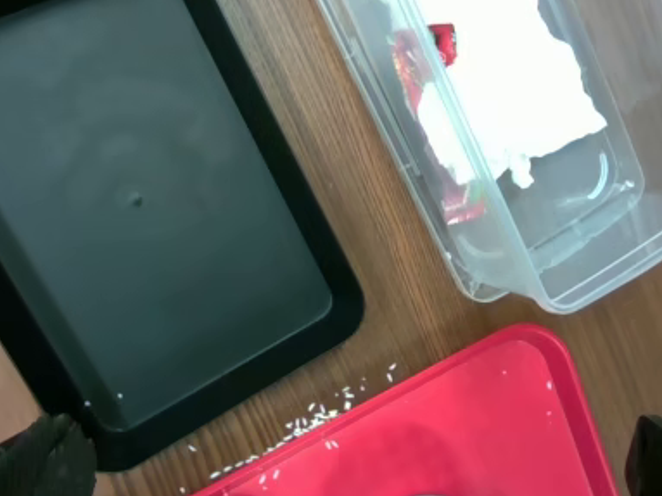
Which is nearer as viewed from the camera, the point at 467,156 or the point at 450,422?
the point at 467,156

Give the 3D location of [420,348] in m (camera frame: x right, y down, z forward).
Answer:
(0.066, 0.073, 0.406)

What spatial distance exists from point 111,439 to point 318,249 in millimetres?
174

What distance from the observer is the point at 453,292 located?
0.41 meters

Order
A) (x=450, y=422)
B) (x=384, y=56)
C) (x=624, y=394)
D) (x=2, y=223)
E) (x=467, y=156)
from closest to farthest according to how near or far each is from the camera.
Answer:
1. (x=467, y=156)
2. (x=2, y=223)
3. (x=384, y=56)
4. (x=450, y=422)
5. (x=624, y=394)

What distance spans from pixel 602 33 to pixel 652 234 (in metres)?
0.16

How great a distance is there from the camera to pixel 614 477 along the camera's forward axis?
17.93 inches

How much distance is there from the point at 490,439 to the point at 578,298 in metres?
0.15

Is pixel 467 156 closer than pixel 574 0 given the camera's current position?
Yes

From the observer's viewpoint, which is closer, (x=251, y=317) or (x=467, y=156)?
(x=467, y=156)

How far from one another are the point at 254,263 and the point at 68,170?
0.12m

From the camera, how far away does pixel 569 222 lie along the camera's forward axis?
0.43 metres

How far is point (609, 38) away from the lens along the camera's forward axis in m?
0.41

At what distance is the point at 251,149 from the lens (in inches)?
14.55

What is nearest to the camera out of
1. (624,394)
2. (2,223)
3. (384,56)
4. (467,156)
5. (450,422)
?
(467,156)

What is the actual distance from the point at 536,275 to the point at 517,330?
0.420 ft

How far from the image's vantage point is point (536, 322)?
0.43 meters

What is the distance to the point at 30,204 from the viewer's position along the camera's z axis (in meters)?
0.34

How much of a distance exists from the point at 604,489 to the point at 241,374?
310 mm

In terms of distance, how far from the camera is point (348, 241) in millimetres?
390

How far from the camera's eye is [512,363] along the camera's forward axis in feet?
1.39

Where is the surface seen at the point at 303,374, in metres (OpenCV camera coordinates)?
(-0.018, 0.086, 0.383)

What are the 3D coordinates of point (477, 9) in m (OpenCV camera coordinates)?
(0.104, -0.168, 0.389)
